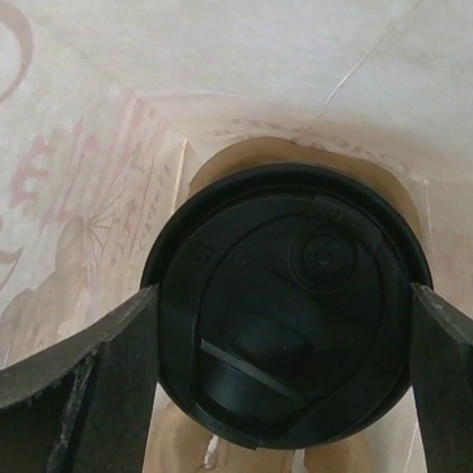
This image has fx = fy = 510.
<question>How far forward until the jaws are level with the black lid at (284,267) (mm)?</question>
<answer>9 mm.</answer>
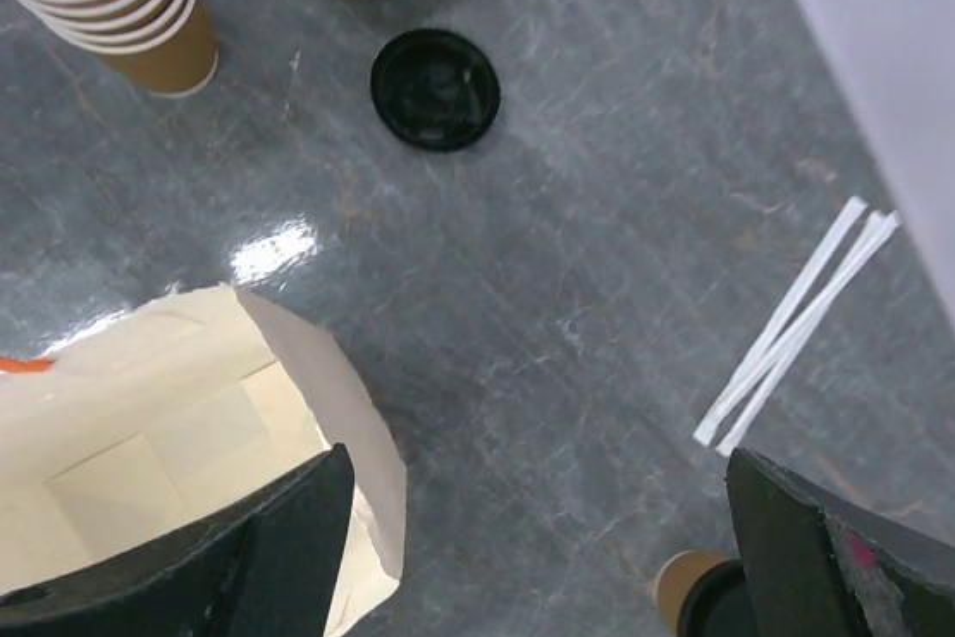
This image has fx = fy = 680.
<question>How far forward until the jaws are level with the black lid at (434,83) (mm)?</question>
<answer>398 mm.</answer>
